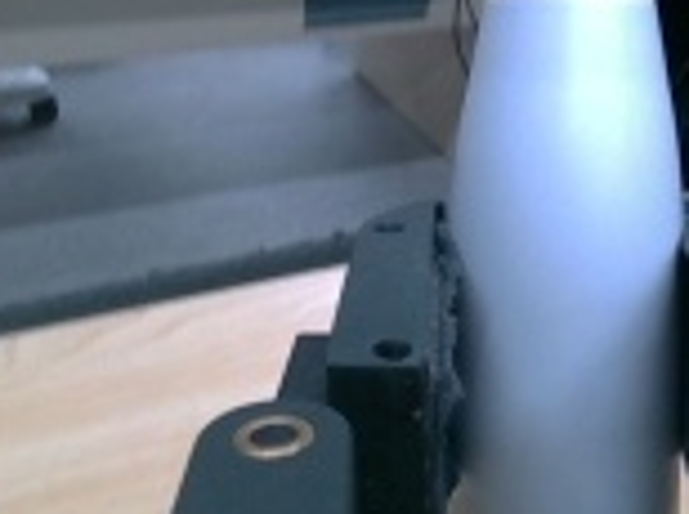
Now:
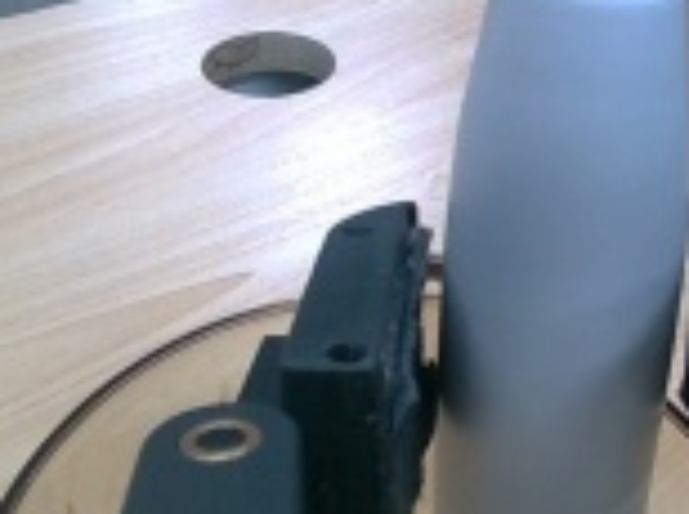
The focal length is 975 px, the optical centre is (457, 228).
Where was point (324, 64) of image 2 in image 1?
hidden
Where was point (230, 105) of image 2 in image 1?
hidden
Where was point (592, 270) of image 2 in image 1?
moved
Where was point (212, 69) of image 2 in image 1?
hidden
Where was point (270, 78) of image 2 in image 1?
hidden
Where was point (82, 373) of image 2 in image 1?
out of view
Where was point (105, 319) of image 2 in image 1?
out of view
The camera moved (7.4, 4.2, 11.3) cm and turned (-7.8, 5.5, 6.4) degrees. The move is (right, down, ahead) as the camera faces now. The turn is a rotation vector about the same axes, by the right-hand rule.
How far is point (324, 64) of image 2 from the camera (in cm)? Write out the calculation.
In image 1: hidden, so can't triangulate
Depth ~ 36.8 cm
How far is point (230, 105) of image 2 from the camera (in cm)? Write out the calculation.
In image 1: hidden, so can't triangulate
Depth ~ 34.0 cm
